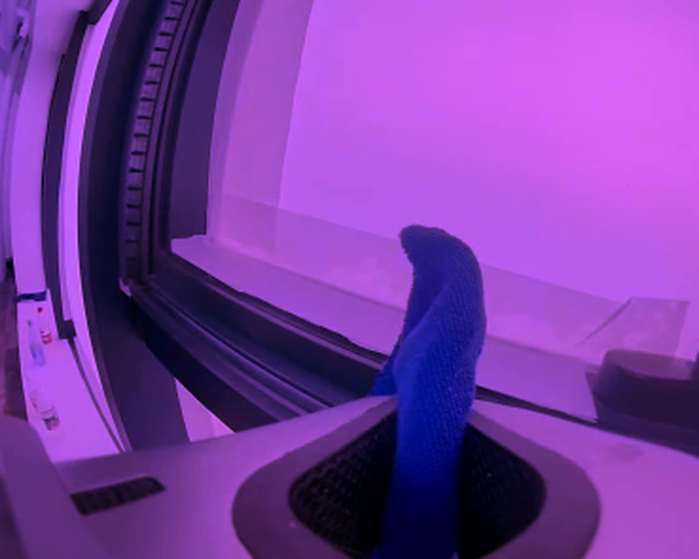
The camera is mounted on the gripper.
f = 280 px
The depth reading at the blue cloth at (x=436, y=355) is 83 mm.
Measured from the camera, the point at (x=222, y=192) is 270 mm away.
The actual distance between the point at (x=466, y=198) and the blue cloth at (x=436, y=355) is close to 98 mm.
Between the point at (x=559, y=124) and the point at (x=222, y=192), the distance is 280 mm.
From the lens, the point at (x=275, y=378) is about 146 mm away.
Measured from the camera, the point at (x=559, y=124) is 106 mm away.
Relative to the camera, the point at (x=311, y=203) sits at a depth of 208 mm.
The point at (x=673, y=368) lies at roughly 72 mm from the camera.
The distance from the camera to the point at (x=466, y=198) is 143 mm.
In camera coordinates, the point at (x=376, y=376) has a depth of 124 mm.
